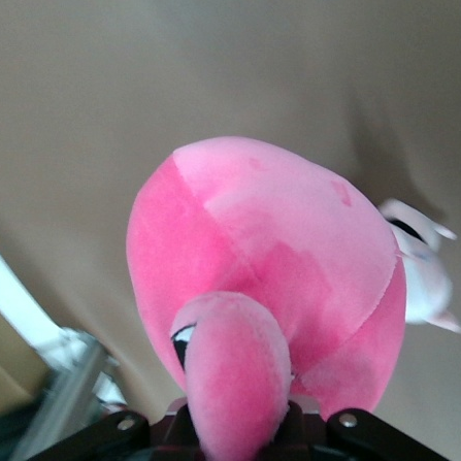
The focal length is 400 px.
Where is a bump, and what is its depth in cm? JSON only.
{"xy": [236, 380], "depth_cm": 10.2}
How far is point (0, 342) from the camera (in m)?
0.572
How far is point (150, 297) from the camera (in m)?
0.163
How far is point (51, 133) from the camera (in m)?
0.505
